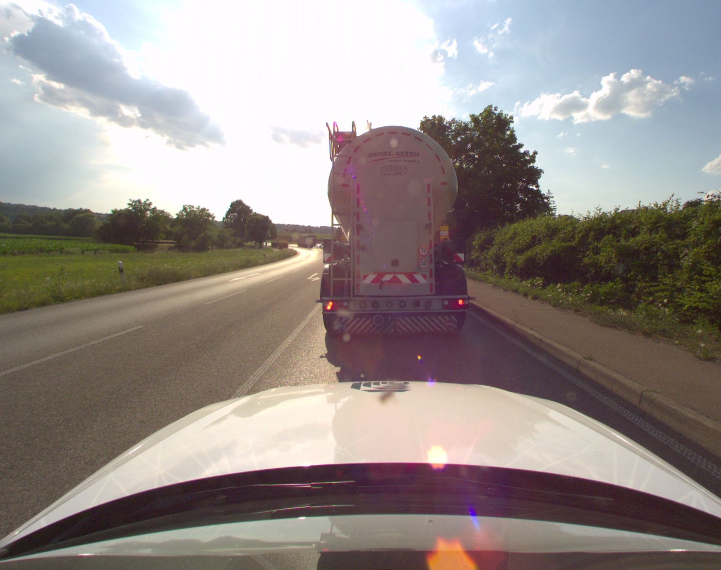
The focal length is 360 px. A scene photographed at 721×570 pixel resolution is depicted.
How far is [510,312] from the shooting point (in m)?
7.41

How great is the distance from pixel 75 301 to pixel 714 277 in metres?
14.7

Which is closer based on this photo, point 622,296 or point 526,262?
point 622,296

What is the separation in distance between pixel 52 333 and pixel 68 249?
154 ft

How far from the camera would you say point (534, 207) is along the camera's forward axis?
24.1 metres

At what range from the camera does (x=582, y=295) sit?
738 centimetres

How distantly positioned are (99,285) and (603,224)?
16.0 m

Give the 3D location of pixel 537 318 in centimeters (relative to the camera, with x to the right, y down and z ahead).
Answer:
(342, 63, 687)

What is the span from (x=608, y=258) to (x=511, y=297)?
258 cm

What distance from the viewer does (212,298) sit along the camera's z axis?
11.1 metres

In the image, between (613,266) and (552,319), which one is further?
(613,266)

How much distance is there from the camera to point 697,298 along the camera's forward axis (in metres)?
5.64

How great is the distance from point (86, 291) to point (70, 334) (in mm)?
6275

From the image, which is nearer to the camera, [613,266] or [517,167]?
[613,266]

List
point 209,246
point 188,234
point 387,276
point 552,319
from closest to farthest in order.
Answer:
point 387,276, point 552,319, point 209,246, point 188,234

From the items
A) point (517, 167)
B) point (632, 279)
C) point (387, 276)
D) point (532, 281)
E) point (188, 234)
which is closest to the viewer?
point (387, 276)

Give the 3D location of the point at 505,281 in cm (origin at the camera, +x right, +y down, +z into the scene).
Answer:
(526, -14, 1275)

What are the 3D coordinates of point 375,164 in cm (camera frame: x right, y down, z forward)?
(27, -208, 608)

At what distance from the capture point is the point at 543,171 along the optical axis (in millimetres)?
23893

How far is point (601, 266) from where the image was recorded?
8.31 m

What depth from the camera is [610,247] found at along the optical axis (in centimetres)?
769

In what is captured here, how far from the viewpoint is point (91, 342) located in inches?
241

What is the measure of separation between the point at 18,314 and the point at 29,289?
2954mm
